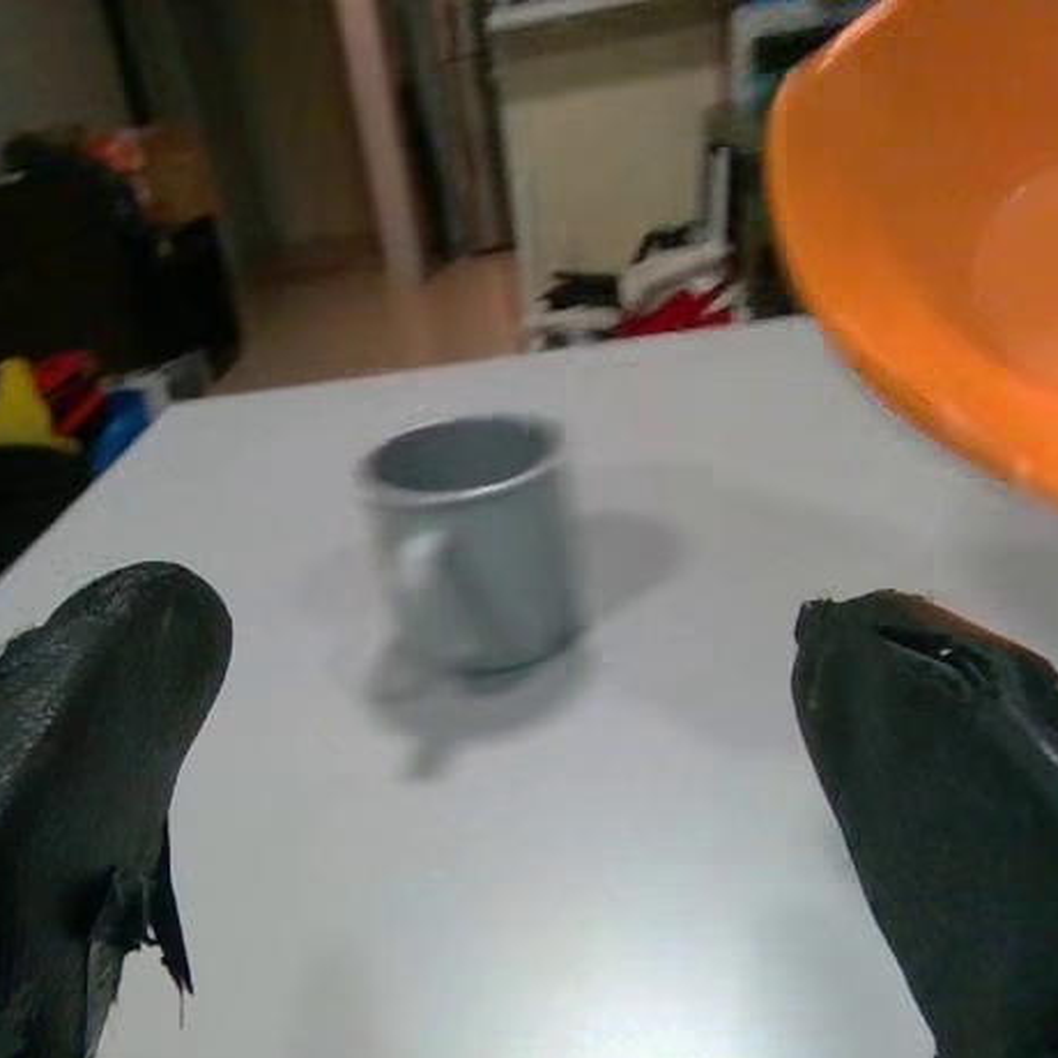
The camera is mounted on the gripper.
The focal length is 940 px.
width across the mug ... 7.1 centimetres.
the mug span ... 10.5 centimetres.
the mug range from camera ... 32.7 centimetres.
